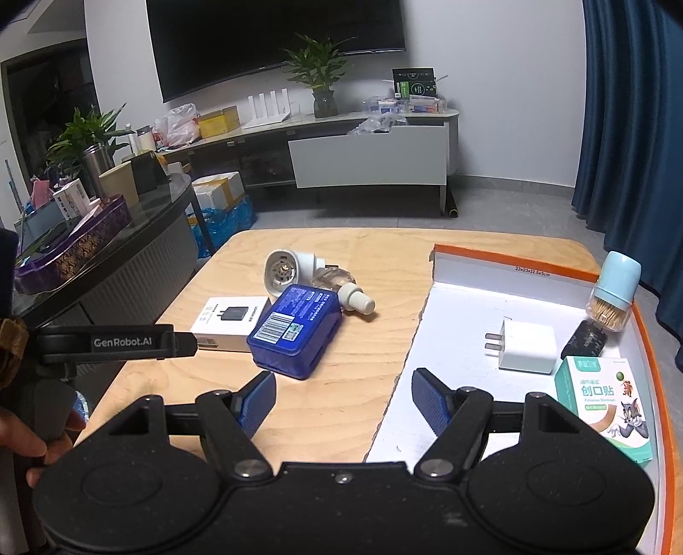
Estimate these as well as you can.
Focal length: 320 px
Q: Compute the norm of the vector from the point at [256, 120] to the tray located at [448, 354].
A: ~1536 millimeters
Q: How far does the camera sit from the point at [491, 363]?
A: ~247 millimeters
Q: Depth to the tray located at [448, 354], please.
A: ~262 millimeters
